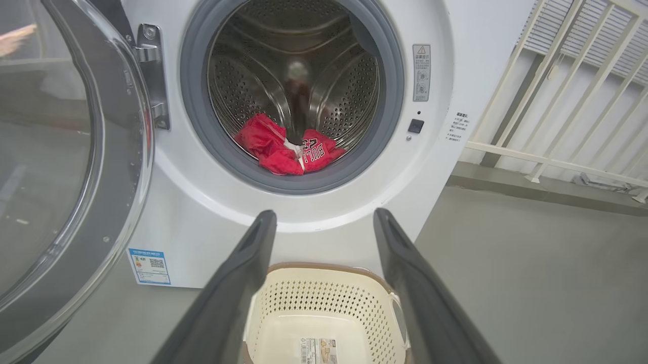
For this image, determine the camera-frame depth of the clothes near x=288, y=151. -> roughly 19.9 inches
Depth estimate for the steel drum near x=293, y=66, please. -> roughly 26.1 inches
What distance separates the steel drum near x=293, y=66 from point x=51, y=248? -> roughly 24.4 inches
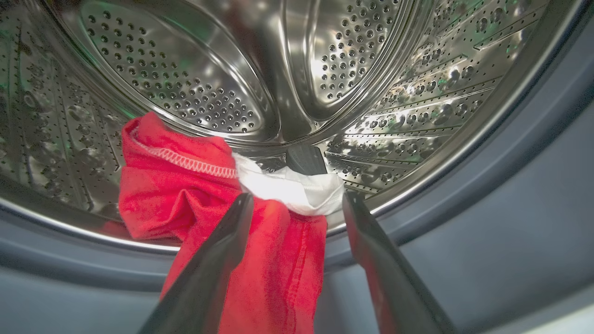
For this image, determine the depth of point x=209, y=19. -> roughly 11.6 inches
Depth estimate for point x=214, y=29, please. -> roughly 12.0 inches
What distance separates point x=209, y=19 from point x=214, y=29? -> roughly 0.5 inches
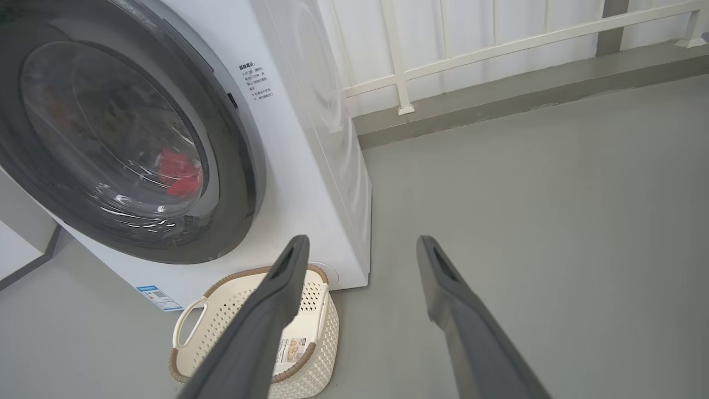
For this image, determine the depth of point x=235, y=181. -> roughly 15.9 inches
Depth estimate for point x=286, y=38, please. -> roughly 15.5 inches
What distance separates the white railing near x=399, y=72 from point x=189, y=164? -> roughly 38.6 inches
